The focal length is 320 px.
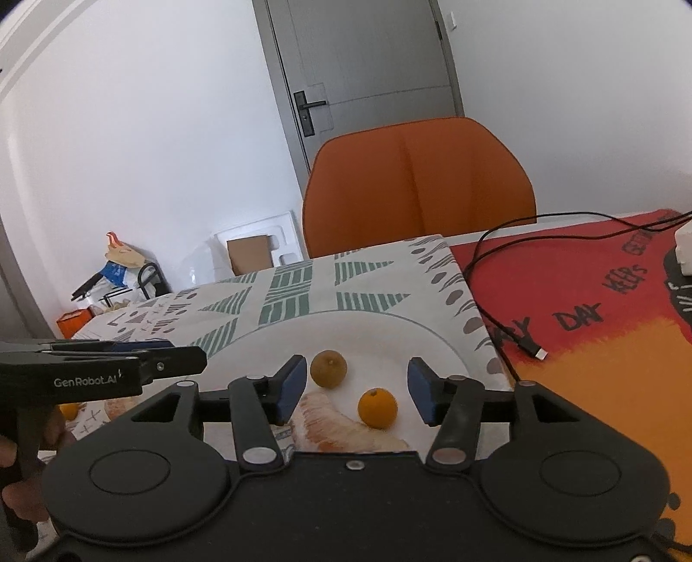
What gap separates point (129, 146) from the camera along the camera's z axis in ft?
4.48

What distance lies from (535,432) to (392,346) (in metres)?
0.16

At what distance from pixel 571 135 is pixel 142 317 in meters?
1.04

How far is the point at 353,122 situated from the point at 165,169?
1033mm

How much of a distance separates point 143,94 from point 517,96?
5.870 ft

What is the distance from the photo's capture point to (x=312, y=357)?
0.783ft

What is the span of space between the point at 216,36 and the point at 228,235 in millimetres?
1100

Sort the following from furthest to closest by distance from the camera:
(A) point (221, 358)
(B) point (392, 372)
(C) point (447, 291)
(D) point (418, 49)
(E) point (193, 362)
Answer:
(D) point (418, 49) → (C) point (447, 291) → (A) point (221, 358) → (B) point (392, 372) → (E) point (193, 362)

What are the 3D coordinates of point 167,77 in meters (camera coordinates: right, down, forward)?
(-0.988, -1.098, 1.214)

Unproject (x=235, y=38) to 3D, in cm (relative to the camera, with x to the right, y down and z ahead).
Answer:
(-59.2, -121.9, 115.9)

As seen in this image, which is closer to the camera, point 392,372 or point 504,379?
point 504,379

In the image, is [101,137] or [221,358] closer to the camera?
[221,358]

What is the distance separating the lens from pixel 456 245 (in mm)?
403

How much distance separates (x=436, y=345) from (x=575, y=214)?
16.08 inches

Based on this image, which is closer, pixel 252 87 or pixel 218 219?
pixel 252 87

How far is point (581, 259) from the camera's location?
0.30m

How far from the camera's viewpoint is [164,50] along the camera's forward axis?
113.4cm

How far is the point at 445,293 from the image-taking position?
0.939 ft

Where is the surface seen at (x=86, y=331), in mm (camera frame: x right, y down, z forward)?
(-501, 85, 441)

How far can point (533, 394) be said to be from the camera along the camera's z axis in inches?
3.04

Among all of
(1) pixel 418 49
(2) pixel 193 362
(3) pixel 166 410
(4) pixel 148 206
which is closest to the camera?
(3) pixel 166 410

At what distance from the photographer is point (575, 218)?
1.324 ft

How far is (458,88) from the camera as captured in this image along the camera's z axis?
1307mm
